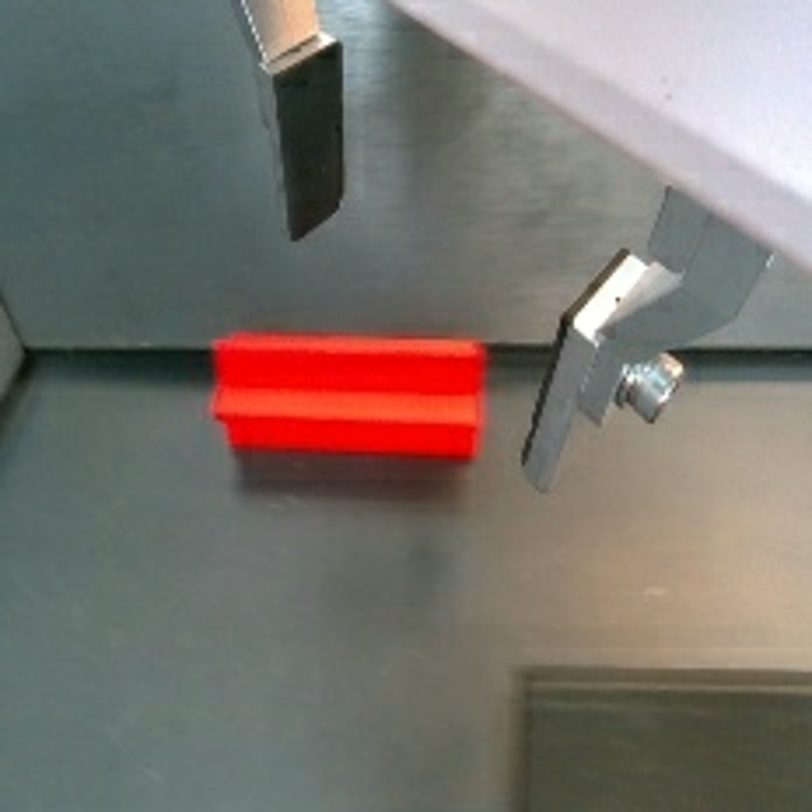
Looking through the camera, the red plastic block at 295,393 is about 8.2 in away.
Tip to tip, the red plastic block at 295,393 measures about 3.9 in.
